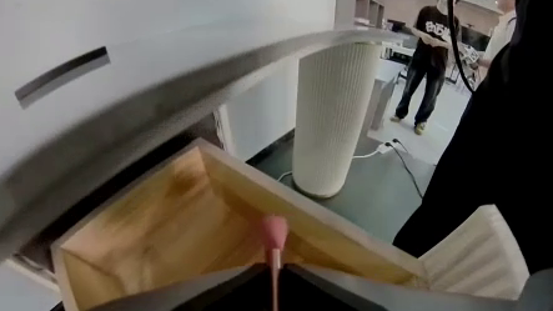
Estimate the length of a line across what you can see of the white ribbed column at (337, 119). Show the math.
True span ≈ 24.6 cm
Edge pixels: (297, 112), (361, 123)
Span in the image = √((361 - 297)² + (123 - 112)²) = 65 px
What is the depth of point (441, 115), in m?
2.181
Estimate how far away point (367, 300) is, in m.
0.061
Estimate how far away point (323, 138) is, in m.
0.713
